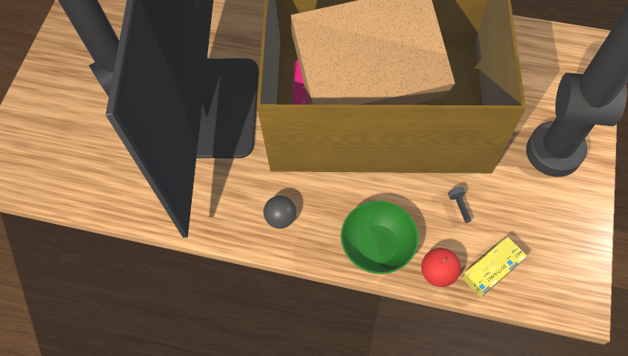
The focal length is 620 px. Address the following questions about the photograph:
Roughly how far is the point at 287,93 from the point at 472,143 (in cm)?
37.5

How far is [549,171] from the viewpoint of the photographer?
110.1 cm

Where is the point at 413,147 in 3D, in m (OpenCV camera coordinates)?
(0.166, -0.051, 1.040)

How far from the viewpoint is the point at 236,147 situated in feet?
3.767

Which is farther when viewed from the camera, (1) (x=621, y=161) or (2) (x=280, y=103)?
(1) (x=621, y=161)

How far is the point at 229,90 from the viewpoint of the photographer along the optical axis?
47.38 inches

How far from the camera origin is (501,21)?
1048 mm

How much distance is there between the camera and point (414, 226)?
40.85 inches

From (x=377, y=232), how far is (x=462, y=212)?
0.150 meters

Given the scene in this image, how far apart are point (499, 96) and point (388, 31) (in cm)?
22.5

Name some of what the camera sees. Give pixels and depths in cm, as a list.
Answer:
- ball (279, 211): 104.3 cm
- box (372, 53): 99.5 cm
- monitor (174, 99): 89.7 cm
- bolt (458, 197): 108.3 cm

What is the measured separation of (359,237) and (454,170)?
0.697 feet

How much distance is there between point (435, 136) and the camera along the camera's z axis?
1.005 metres

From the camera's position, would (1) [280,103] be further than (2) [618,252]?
No

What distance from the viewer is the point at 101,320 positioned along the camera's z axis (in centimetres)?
191.2

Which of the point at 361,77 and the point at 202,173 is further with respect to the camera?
the point at 202,173

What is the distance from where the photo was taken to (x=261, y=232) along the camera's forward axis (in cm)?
108.6

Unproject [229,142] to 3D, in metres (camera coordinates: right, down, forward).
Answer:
(-0.155, -0.066, 1.154)
